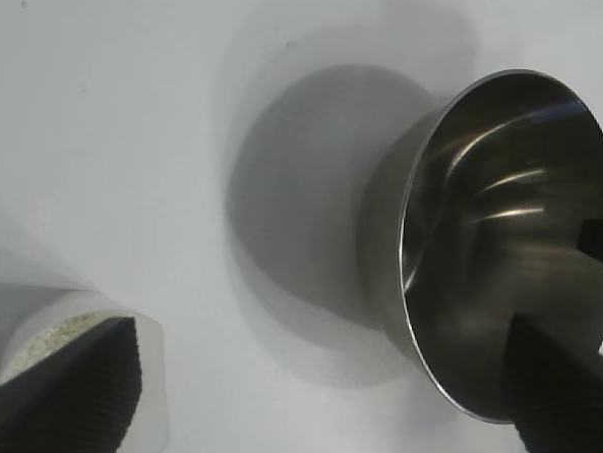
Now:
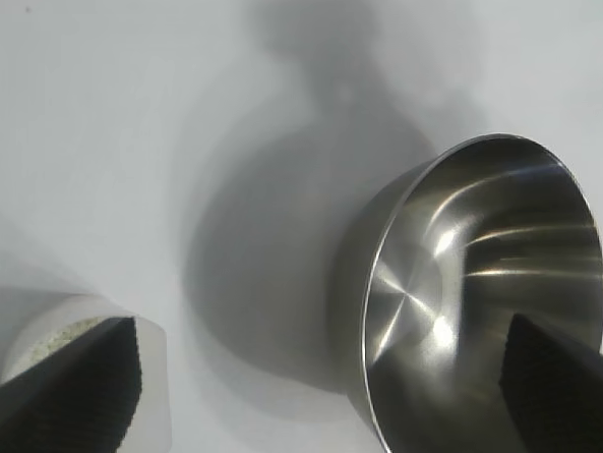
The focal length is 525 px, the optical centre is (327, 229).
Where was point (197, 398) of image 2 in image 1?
[196, 395]
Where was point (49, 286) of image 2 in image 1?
[46, 282]
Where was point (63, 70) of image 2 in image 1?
[59, 63]
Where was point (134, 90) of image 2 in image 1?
[132, 83]
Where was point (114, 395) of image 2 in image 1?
on the gripper
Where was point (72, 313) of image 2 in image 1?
[69, 308]
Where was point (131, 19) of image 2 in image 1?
[128, 12]
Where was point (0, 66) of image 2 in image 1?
out of view
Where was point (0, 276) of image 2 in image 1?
out of view
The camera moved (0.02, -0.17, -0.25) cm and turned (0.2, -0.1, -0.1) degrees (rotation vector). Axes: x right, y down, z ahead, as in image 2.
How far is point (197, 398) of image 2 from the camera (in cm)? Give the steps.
In image 1: (196, 395)
Lens distortion: small
With the camera's turn undone = (196, 395) rotated by (-0.2, 0.1, 0.1) degrees = (197, 397)
Parallax in y = 397 − 398 = -1 px, too small to triangulate
Depth by eye ≈ 31.8 cm
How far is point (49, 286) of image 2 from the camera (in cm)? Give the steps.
In image 1: (46, 282)
Lens distortion: small
With the camera's turn undone = (46, 282) rotated by (-0.2, 0.1, 0.1) degrees = (47, 283)
Parallax in y = 283 − 286 = -3 px, too small to triangulate
Depth by eye ≈ 27.5 cm
